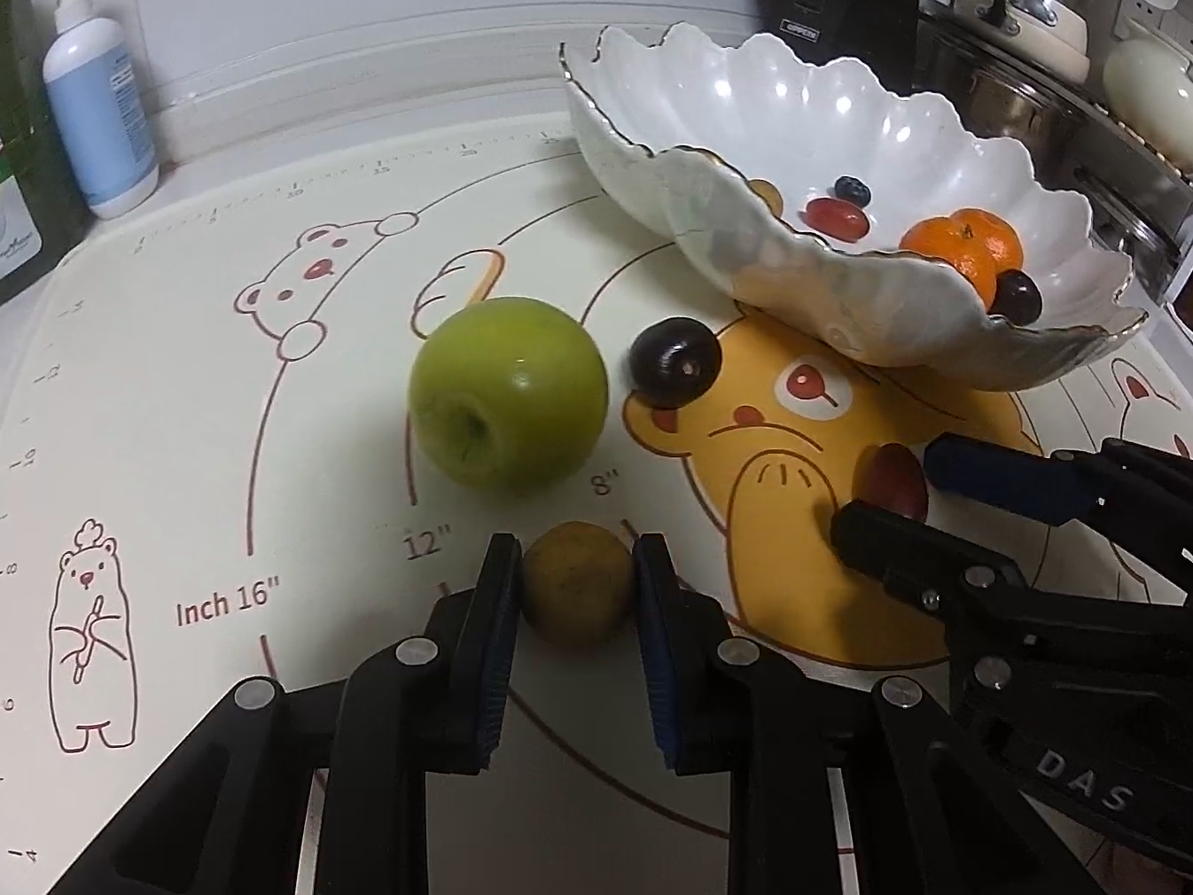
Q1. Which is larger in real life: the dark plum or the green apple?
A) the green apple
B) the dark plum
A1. A)

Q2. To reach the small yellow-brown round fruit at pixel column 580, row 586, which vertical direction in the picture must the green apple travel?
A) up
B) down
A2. B)

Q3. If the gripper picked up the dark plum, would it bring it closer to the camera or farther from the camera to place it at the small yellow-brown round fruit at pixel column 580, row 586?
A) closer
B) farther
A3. A)

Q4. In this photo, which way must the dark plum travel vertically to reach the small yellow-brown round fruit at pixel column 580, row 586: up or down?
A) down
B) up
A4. A)

